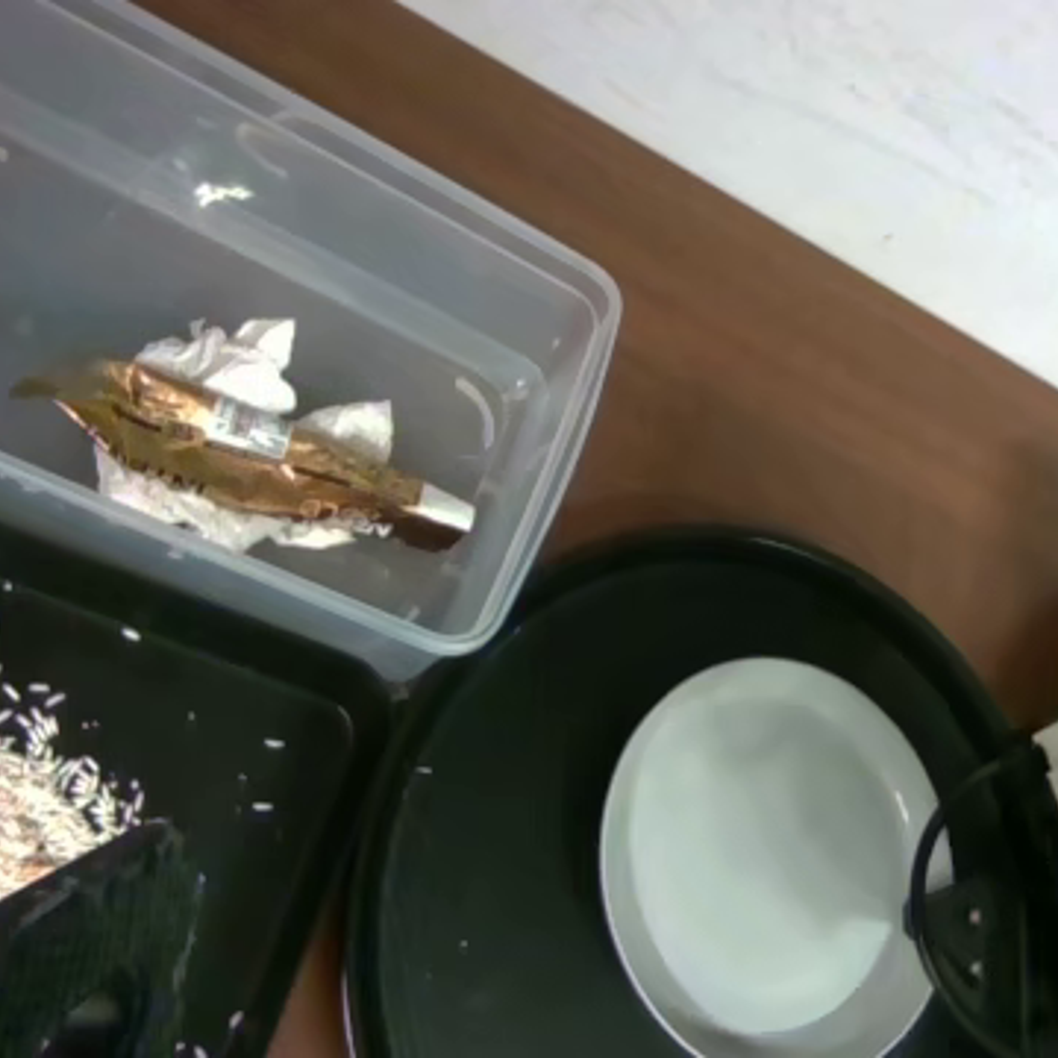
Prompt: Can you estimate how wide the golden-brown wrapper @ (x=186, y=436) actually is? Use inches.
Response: Roughly 1.5 in.

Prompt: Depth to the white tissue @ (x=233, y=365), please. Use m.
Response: Roughly 0.381 m.

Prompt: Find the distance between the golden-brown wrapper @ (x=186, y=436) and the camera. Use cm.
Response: Roughly 36.5 cm.

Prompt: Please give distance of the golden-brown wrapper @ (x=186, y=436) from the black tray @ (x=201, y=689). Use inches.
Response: Roughly 3.9 in.

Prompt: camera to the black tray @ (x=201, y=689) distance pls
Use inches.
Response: Roughly 14.9 in.

